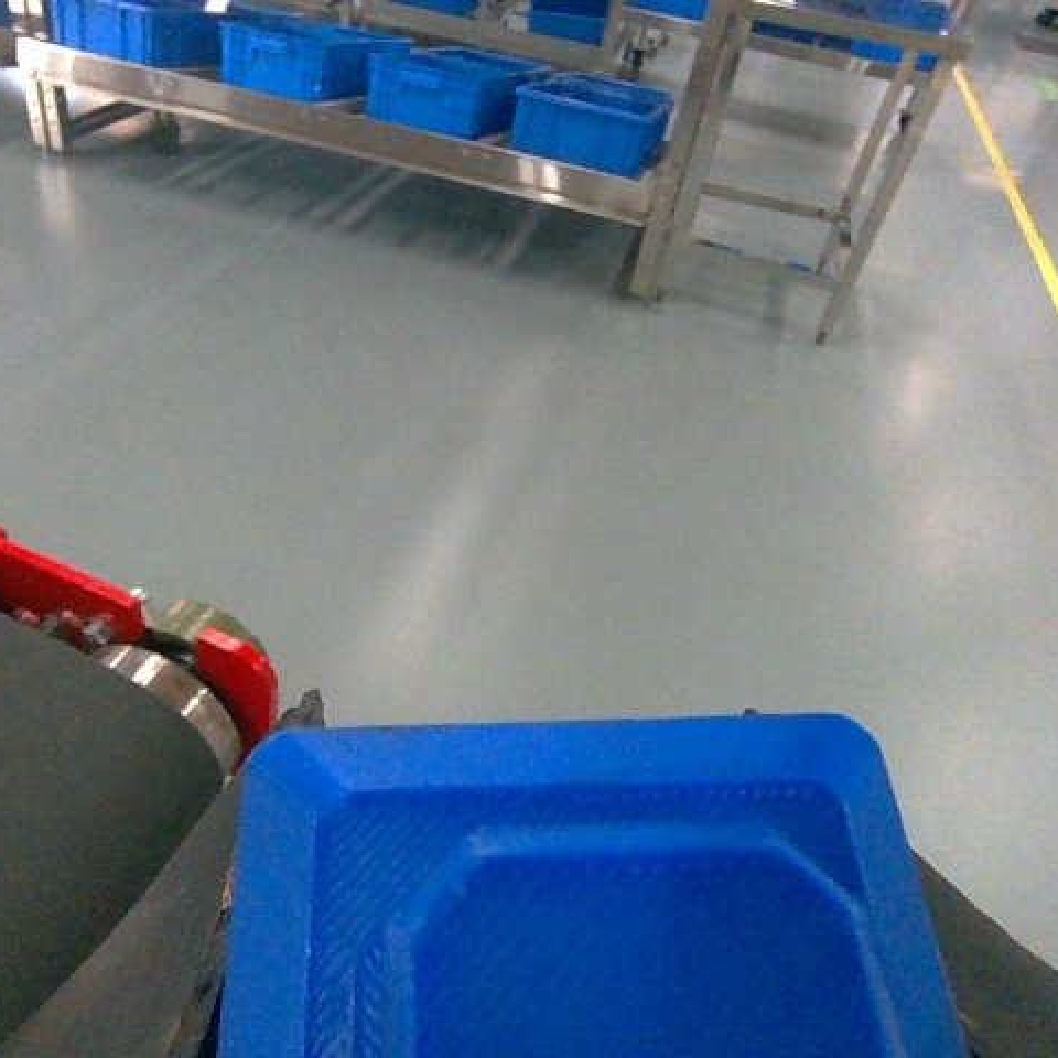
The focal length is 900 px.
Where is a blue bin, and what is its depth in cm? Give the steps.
Position in the image: (583, 120)
Opposite edges: (519, 106), (662, 137)
Size in pixels = √((662 − 519)² + (137 − 106)²) = 146 px
Physical size ≈ 38.7 cm
Distance from the camera = focal length × physical size ÷ size in pixels = 900 × 38.7 ÷ 146 = 238.6 cm
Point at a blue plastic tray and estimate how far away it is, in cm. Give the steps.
Position in the image: (644, 887)
Opposite edges: (236, 887), (918, 887)
Size in pixels = 918 − 236 = 682 px
Physical size ≈ 4.9 cm
Distance from the camera = focal length × physical size ÷ size in pixels = 900 × 4.9 ÷ 682 = 6.5 cm
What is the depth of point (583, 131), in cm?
228.9
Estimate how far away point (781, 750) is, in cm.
6.6
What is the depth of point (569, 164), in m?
2.318
